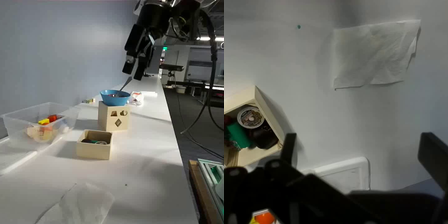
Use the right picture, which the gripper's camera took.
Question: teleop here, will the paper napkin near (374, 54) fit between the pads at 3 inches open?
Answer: No

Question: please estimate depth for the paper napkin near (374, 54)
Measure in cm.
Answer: About 48.4 centimetres.

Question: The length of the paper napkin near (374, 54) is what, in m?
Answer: 0.189 metres or so.

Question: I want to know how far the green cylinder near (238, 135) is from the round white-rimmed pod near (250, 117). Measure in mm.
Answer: ~58 millimetres

